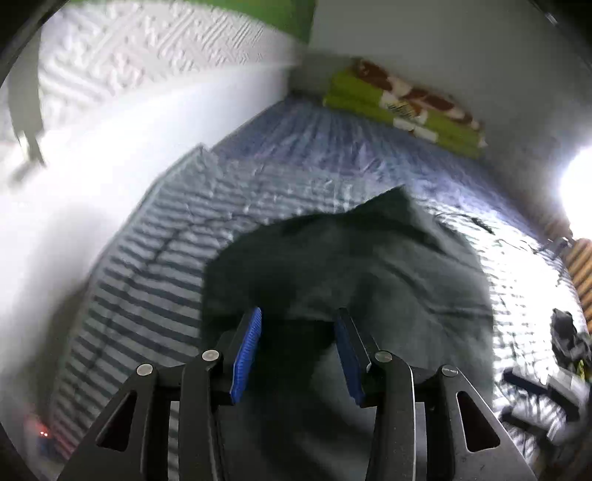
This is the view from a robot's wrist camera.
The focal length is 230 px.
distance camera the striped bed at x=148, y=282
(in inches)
~11.1 inches
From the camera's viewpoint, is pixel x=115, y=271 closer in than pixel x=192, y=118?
Yep
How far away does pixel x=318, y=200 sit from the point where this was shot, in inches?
~18.8 inches
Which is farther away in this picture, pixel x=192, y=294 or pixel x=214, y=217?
Pixel x=214, y=217
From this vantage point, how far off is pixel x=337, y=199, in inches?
~19.6 inches
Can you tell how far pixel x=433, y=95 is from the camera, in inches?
~31.9 inches
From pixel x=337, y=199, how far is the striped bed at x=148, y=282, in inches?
~16.1 inches
